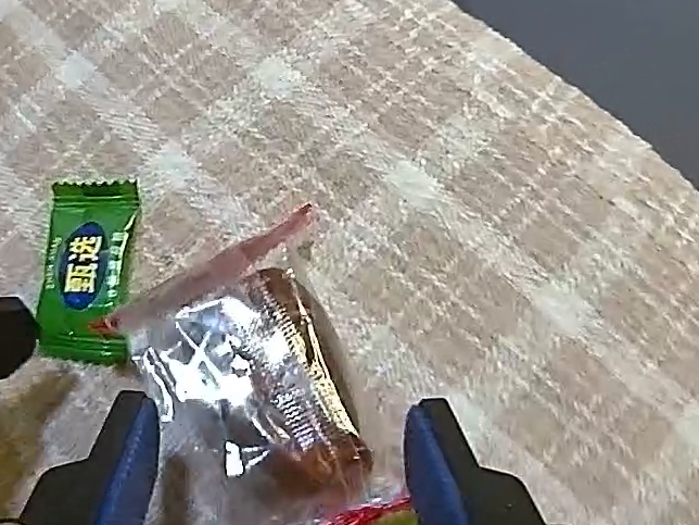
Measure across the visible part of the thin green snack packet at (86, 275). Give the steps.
Real span ≈ 4.6 cm
Endpoints: (79, 360), (94, 183)
Apparent span = √((94 − 79)² + (360 − 183)²) = 178 px
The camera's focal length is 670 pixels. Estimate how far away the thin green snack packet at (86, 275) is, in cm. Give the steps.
Depth = focal length × real span / apparent span = 670 × 4.6 / 178 = 17.3 cm
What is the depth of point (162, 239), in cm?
17.2
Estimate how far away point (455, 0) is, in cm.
78.7
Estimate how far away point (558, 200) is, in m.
0.163
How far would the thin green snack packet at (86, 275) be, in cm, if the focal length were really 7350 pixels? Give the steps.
Depth = focal length × real span / apparent span = 7350 × 4.6 / 178 = 189.9 cm
